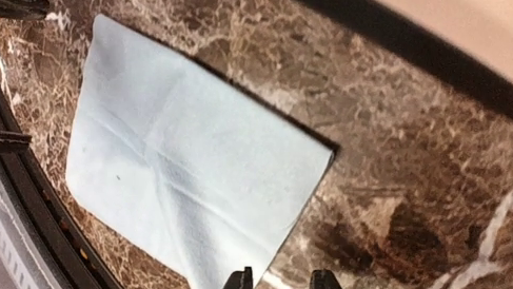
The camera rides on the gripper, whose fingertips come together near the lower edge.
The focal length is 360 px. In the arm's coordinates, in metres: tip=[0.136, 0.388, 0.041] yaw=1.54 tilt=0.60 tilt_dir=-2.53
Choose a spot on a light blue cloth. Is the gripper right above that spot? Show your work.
Light blue cloth: at (206, 179)
Spot straight below the gripper: (314, 248)
Gap right in the picture ≈ -0.045 m
Gap up in the picture ≈ 0.023 m
Picture right, in the arm's axes = (cos(yaw), sin(yaw)) = (cos(1.54), sin(1.54)) = (0.031, 1.000)
Picture up, in the arm's axes = (-sin(yaw), cos(yaw)) = (-1.000, 0.031)
Move = gap right × picture right + gap up × picture up = -0.045 × (0.031, 1.000) + 0.023 × (-1.000, 0.031) = (-0.024, -0.044) m
New position = tip + move = (0.136, 0.388) + (-0.024, -0.044) = (0.112, 0.344) m
Length of the move = √((-0.024)² + (-0.044)²) = 0.050 m
Lined up (within 0.02 m)? 0.050 ≥ 0.02, so no
